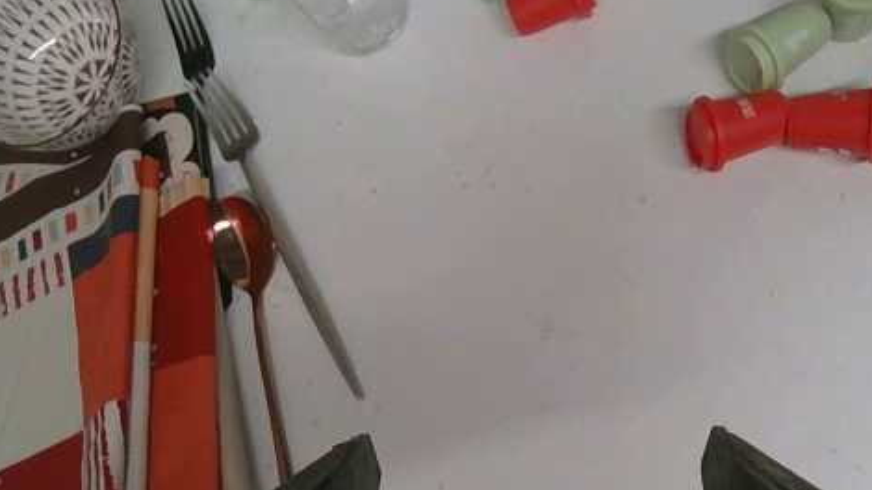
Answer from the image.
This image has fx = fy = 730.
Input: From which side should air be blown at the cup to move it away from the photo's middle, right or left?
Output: Left
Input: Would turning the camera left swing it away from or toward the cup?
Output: Away from
